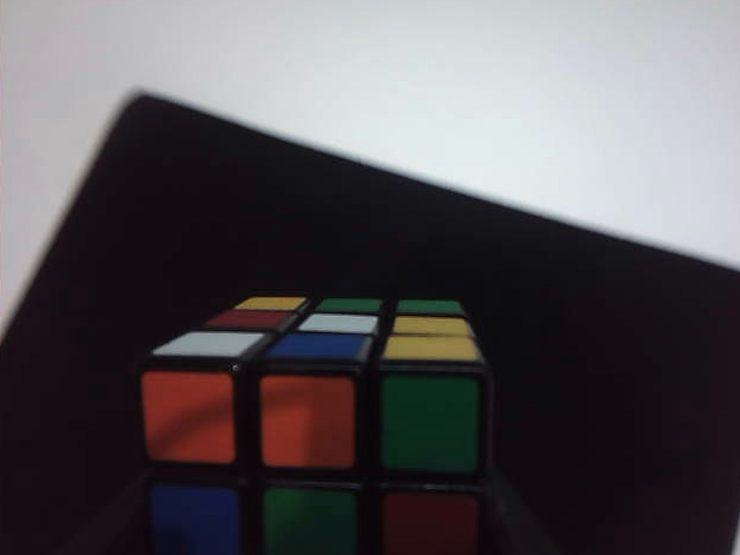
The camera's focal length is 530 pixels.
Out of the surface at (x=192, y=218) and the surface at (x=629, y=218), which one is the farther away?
surface at (x=192, y=218)
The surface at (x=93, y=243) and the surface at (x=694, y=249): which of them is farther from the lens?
surface at (x=93, y=243)
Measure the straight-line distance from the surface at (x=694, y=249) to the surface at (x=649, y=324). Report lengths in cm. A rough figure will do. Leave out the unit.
4
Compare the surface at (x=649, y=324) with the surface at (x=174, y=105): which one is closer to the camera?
surface at (x=649, y=324)
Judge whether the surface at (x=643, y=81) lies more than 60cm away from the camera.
No
